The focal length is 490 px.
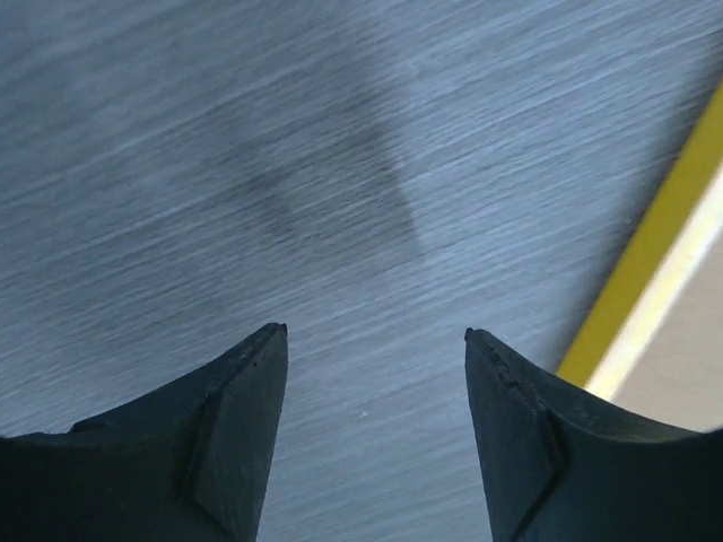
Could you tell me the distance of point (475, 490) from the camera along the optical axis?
9.65 inches

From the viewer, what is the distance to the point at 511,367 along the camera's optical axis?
0.103m

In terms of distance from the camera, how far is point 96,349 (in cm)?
19.0

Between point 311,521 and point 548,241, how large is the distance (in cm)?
18.0

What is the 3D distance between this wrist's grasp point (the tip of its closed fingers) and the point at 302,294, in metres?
0.046

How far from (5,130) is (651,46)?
20.3 centimetres

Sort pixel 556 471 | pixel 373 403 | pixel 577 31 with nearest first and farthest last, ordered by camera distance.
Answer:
pixel 556 471
pixel 577 31
pixel 373 403

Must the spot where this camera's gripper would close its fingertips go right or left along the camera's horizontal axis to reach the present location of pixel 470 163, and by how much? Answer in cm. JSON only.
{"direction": "right", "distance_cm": 3.3}

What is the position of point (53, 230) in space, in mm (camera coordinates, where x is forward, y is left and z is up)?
(167, 103, 13)

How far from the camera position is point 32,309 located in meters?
0.180

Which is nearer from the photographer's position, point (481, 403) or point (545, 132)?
point (481, 403)

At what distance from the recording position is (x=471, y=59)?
0.150 metres

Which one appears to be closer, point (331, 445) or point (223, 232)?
point (223, 232)

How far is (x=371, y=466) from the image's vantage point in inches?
9.11

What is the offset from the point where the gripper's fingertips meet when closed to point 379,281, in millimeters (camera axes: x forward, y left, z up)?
(36, -3, 15)

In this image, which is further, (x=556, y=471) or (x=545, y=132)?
(x=545, y=132)

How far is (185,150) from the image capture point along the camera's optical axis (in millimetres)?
158

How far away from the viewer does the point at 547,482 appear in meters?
0.072

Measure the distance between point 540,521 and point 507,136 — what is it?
123mm

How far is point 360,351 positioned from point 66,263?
0.366ft

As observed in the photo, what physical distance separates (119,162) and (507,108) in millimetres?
127

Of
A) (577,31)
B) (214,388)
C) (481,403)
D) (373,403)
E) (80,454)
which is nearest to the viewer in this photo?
(80,454)

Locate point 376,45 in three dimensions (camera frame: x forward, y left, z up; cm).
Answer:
(14.7, -0.5, 6.8)

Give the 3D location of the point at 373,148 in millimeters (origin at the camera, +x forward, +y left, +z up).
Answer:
(162, -4, 40)

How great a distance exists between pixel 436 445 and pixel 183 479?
17.5cm

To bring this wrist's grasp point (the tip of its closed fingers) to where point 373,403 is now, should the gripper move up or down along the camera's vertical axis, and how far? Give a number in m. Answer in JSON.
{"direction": "down", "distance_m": 0.039}

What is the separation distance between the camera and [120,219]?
16.7cm
